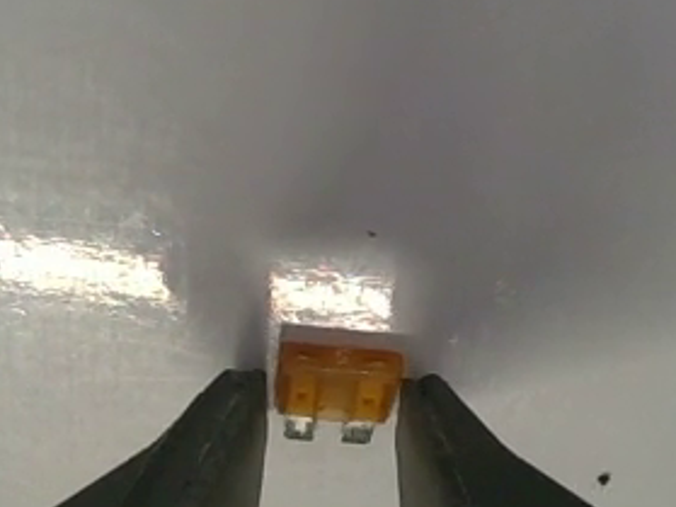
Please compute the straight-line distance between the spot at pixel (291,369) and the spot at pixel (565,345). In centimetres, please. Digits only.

4.2

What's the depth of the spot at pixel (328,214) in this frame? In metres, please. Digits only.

0.134

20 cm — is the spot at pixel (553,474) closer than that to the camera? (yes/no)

Yes

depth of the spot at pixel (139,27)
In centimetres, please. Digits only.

12.0

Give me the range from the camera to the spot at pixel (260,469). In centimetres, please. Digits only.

13.8

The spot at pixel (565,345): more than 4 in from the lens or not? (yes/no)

Yes

